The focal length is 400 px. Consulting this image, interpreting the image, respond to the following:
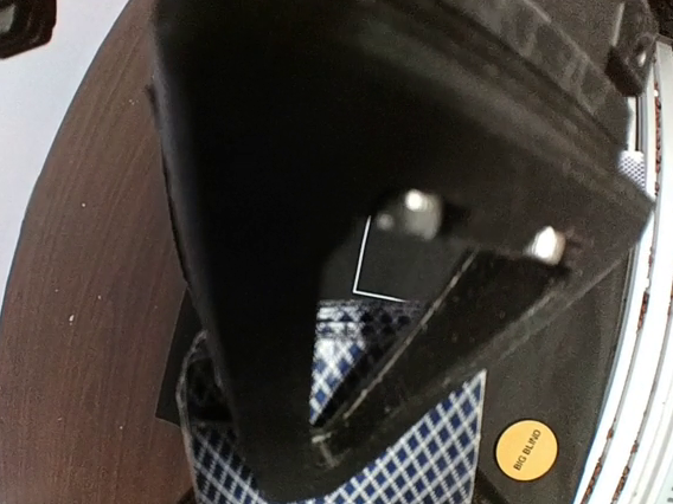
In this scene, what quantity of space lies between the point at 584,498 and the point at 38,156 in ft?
2.49

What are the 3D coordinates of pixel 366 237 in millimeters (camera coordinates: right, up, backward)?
(25, 12, -332)

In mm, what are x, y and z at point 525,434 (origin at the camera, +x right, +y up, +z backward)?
(147, -142, -263)

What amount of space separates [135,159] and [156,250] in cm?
12.2

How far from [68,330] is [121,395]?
0.11 m

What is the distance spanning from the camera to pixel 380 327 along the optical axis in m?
0.07

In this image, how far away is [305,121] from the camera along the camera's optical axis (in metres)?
0.03

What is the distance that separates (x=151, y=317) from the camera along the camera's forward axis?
1.203ft

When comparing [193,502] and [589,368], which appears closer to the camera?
[193,502]

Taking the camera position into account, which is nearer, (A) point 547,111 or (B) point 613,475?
(A) point 547,111

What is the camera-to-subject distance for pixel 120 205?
0.41 m

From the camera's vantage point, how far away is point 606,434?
25.4 cm

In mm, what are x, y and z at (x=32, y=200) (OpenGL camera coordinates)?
(-435, 76, -454)

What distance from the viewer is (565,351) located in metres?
0.27

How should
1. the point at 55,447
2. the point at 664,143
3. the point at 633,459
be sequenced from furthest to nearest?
the point at 55,447
the point at 664,143
the point at 633,459

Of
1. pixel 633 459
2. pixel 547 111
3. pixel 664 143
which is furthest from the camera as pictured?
pixel 664 143

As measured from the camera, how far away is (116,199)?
408 mm

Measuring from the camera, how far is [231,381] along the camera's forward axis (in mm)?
42

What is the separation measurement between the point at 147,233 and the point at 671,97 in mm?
570

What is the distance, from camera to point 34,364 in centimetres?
39.8

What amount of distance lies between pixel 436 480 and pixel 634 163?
35.6 cm

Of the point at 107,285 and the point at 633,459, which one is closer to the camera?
the point at 633,459

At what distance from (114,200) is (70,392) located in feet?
0.76
